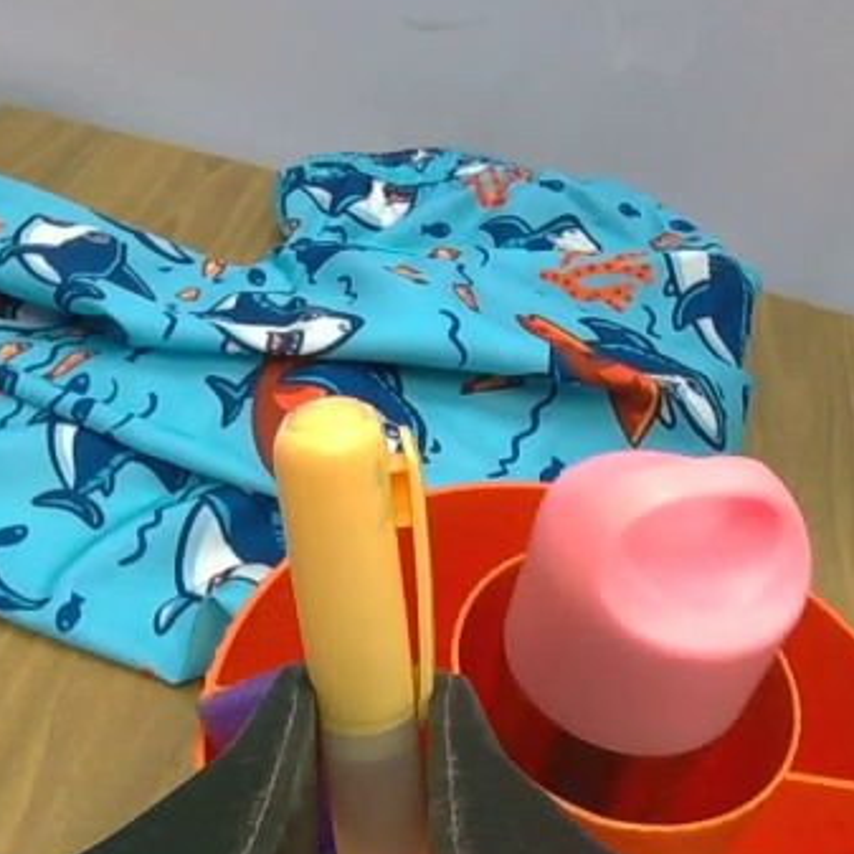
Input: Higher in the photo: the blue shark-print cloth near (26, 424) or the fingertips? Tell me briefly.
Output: In the photo, the blue shark-print cloth near (26, 424) appears higher than the fingertips.
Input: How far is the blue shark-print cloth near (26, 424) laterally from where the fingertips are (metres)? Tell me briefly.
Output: Probably 0.133 metres to the left.
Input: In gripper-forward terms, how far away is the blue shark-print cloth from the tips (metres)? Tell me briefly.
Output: Still 0.180 metres.
